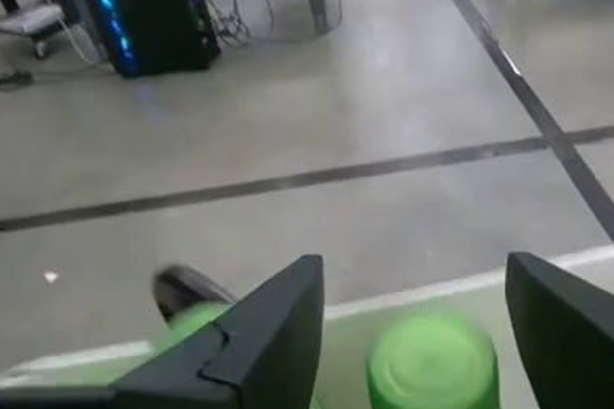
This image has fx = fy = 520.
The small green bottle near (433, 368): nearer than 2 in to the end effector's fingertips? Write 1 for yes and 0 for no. 1
